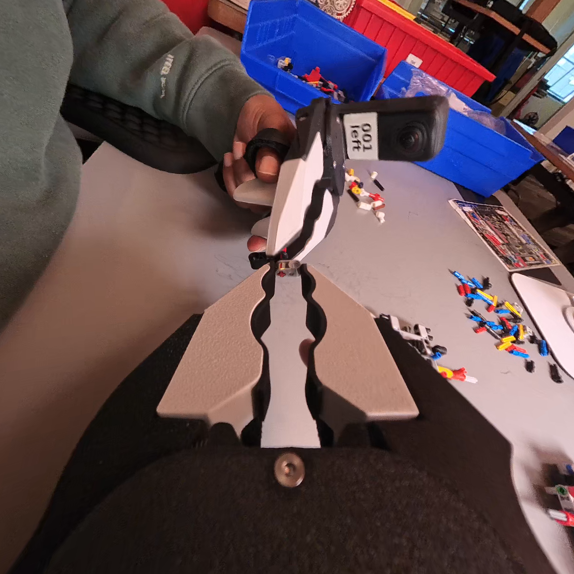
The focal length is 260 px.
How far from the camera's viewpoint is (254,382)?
2.77 inches

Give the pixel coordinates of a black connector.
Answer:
(257, 258)

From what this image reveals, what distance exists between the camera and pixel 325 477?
4.8 centimetres

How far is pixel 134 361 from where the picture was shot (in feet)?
0.52

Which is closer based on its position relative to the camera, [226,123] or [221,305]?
[221,305]

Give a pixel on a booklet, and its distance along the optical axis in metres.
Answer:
[504, 235], 0.471 metres

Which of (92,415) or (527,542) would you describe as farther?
(92,415)

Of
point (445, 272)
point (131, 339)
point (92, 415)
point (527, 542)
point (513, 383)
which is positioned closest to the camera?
point (527, 542)

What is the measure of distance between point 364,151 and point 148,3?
22.6 centimetres

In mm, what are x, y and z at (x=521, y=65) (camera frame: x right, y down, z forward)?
(2805, -2643, 3058)

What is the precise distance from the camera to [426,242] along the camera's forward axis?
1.189ft

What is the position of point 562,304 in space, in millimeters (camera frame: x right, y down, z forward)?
(422, 27, 387)

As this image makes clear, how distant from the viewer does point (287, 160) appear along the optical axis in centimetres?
16.6

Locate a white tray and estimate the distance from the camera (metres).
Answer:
(554,318), 0.355 metres

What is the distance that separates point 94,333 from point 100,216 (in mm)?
102

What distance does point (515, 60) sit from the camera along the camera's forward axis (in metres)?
2.66

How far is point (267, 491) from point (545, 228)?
8.002 ft

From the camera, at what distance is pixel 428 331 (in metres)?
0.24

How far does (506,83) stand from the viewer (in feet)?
9.73

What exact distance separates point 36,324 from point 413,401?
20.1 cm
